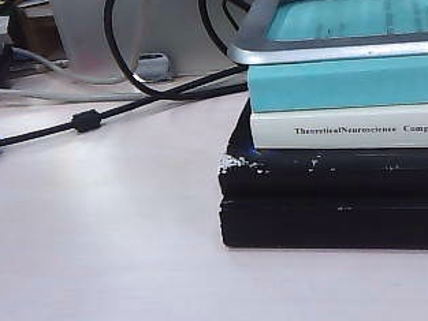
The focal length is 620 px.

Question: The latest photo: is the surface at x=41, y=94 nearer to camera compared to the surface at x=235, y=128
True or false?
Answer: False.

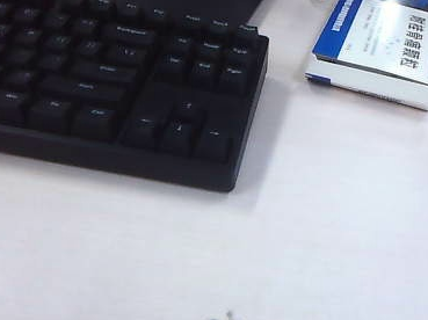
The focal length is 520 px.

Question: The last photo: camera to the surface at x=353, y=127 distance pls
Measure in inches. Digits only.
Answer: 14.0

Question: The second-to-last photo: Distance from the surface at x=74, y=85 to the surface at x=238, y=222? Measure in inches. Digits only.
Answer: 13.7

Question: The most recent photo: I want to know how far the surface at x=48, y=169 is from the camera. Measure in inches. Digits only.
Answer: 12.0

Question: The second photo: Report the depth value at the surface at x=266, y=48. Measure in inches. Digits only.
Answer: 14.0

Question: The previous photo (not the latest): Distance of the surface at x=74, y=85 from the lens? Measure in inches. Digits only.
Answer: 25.7

